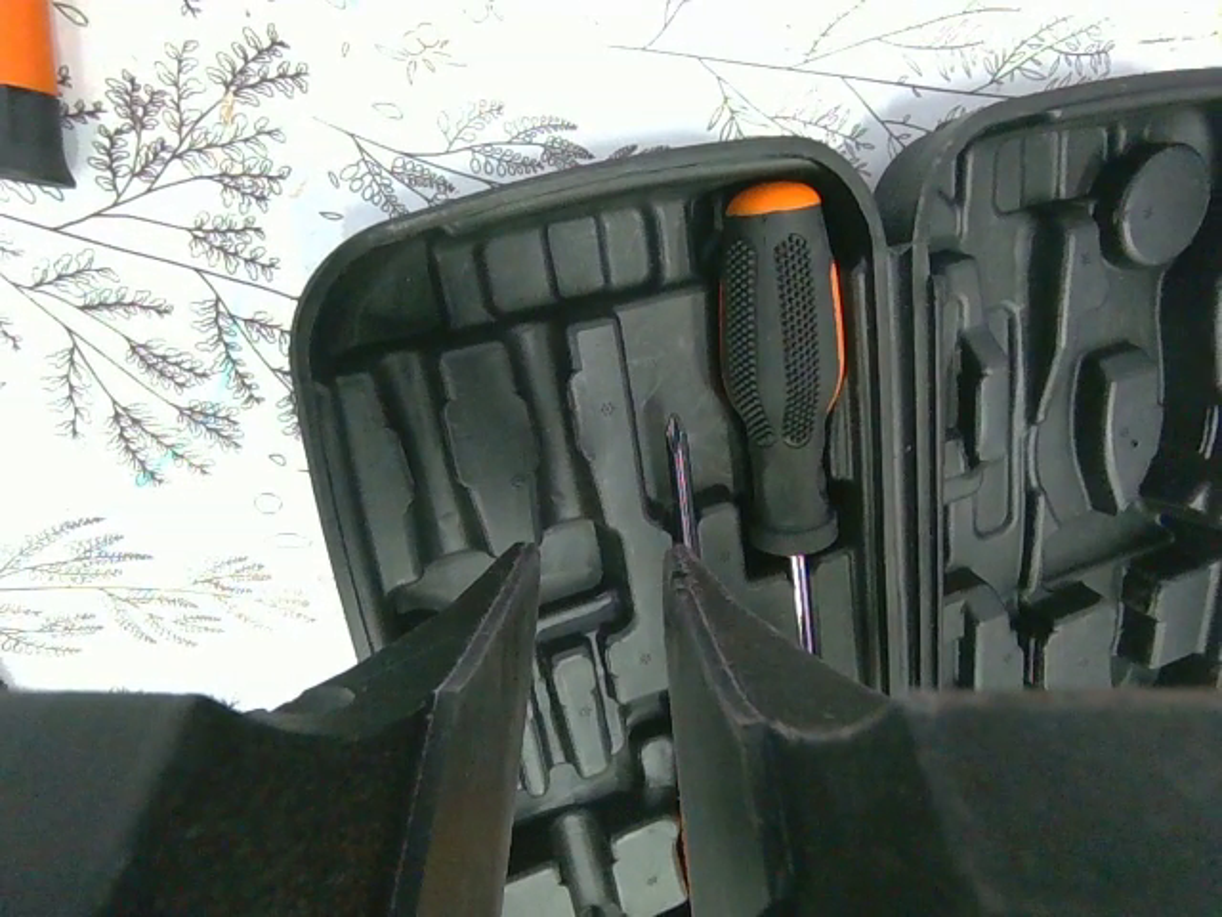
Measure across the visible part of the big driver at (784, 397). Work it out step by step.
Actual size ≈ 10.8 cm
Endpoints: (776, 182), (791, 581)
Apparent size = √((791 - 776)² + (581 - 182)²) = 399 px
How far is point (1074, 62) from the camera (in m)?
0.221
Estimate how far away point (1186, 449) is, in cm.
25.6
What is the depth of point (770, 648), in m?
0.093
